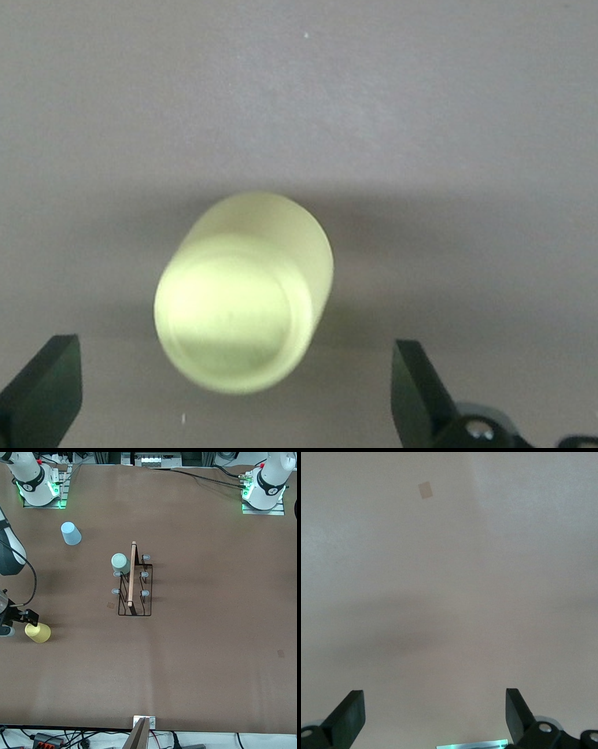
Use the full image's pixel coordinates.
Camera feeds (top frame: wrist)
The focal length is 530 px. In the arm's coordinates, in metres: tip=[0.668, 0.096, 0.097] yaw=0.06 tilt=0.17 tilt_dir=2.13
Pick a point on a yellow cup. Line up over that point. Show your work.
Yellow cup: pixel (241, 292)
Going straight down, the gripper lands at: (248, 336)
Gap right in the image ≈ -0.001 m
Gap up in the image ≈ 0.015 m
Image right, in the arm's axes = (cos(yaw), sin(yaw)) = (cos(0.06), sin(0.06)) = (0.998, 0.060)
Image up, in the arm's axes = (-sin(yaw), cos(yaw)) = (-0.060, 0.998)
Move = gap right × image right + gap up × image up = -0.001 × (0.998, 0.060) + 0.015 × (-0.060, 0.998) = (-0.002, 0.015) m
Target = tip + move = (0.668, 0.096) + (-0.002, 0.015) = (0.666, 0.111) m
Distance to move = √((-0.002)² + 0.015²) = 0.015 m
Lined up to begin with (within 0.02 m)? 0.015 < 0.02, so yes
